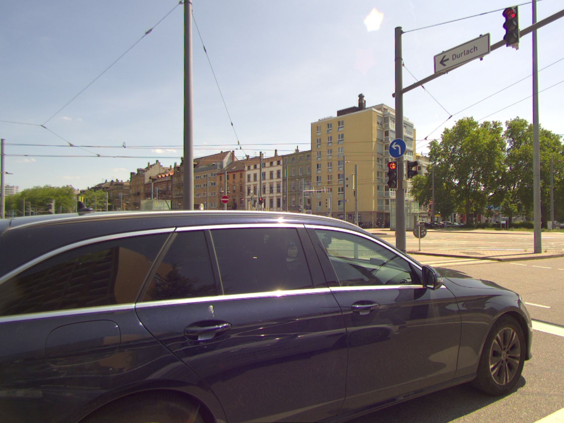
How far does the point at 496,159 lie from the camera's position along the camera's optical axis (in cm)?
6335

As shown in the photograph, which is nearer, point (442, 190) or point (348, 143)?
point (442, 190)

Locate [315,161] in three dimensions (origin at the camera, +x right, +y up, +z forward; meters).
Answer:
(7.51, 10.84, 77.81)

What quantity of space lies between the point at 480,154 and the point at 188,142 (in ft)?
196

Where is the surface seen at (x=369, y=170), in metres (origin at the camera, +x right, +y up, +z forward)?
(17.26, 7.67, 67.82)

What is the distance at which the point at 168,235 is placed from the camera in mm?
1915

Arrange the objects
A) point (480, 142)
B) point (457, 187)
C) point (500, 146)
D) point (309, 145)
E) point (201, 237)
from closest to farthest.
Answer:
point (201, 237) → point (480, 142) → point (500, 146) → point (457, 187) → point (309, 145)

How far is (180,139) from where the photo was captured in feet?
29.9

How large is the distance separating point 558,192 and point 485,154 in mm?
17508

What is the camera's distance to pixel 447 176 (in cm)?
6262

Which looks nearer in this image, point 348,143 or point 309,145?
point 348,143

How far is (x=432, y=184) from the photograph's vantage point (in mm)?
66781

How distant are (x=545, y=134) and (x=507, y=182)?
59.7ft

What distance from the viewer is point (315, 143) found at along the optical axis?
78.4 m

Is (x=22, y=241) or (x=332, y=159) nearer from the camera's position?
(x=22, y=241)

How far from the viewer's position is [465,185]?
62.2 meters

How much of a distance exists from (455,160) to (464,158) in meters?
2.83

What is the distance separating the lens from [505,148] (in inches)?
2575

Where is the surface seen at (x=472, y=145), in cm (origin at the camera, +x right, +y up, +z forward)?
(3189, 1063, 5733)

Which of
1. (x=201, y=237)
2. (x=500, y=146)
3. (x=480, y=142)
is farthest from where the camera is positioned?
(x=500, y=146)

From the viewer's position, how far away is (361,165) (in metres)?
69.2

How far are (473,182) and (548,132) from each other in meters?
24.5

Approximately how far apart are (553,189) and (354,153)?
36.4 meters
